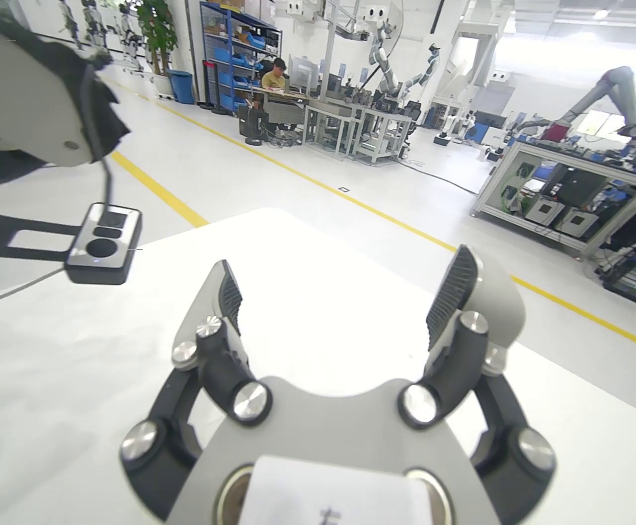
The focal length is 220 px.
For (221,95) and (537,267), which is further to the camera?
(221,95)

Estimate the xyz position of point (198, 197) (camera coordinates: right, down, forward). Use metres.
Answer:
(-1.175, -0.412, 1.881)

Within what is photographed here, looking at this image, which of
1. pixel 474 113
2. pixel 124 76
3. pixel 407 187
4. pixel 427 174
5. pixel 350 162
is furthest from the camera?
pixel 474 113

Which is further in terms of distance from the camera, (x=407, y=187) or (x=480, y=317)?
(x=407, y=187)

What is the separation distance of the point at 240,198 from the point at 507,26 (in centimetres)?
693.4

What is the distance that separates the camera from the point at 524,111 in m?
5.039

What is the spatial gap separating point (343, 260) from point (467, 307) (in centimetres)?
45.6

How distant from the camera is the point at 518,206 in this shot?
2.646 meters

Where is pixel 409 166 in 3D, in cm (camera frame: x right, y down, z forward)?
(140.7, -154.0, 429.6)

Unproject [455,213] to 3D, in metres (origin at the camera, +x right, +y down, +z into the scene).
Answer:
(1.524, -0.417, 2.837)

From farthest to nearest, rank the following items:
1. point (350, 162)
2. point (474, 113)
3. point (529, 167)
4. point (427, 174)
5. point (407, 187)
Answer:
1. point (474, 113)
2. point (427, 174)
3. point (350, 162)
4. point (407, 187)
5. point (529, 167)

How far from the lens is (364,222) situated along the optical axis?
213.9cm

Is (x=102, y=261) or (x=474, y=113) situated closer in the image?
(x=102, y=261)

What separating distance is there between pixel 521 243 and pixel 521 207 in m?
0.486

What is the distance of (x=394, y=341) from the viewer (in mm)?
384

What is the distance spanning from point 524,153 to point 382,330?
3.026 m

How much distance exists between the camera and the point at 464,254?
9.0cm

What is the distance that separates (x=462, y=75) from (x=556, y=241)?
15.812ft

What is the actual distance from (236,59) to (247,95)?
0.517 meters

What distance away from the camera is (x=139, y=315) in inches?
12.81

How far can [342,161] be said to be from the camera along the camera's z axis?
3.642 m

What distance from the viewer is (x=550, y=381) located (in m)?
0.385

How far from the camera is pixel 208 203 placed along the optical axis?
183.1 centimetres
